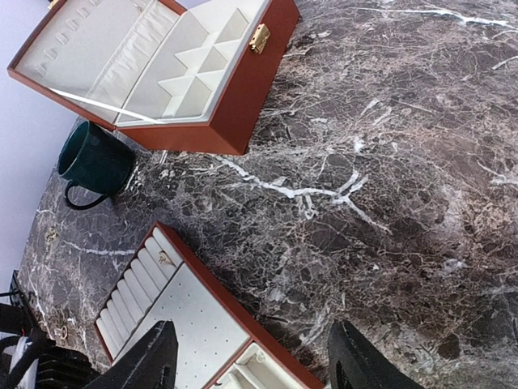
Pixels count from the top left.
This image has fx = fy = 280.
Question: Horizontally in the photo, is the path from the dark green cup to the box at pixel <211, 64> to the right or to the left?
Answer: right

Question: In the camera image, is the box at pixel <211, 64> up or down from the dark green cup?
Answer: up

